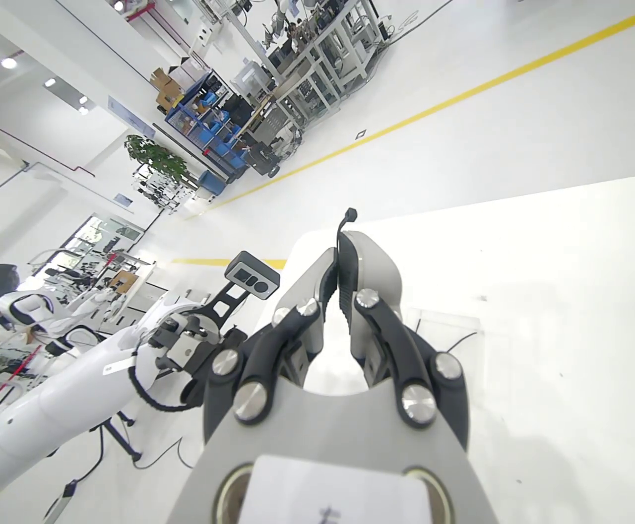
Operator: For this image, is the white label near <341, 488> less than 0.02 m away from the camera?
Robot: no
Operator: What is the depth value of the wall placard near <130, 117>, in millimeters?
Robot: 4081 mm
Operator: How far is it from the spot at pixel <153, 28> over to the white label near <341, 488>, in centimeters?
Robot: 719.7 cm
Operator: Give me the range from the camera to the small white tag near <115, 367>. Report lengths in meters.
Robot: 0.255 m
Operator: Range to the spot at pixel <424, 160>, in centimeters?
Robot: 166.6 cm
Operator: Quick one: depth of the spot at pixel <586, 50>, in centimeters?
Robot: 134.0 cm
